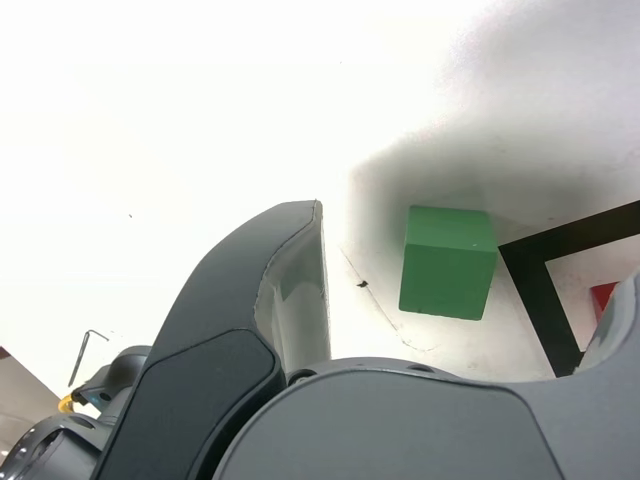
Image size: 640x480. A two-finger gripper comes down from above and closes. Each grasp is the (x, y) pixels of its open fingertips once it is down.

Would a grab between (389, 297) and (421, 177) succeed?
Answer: Yes

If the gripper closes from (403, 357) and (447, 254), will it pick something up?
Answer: No

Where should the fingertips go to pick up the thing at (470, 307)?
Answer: [[384, 242], [505, 255]]

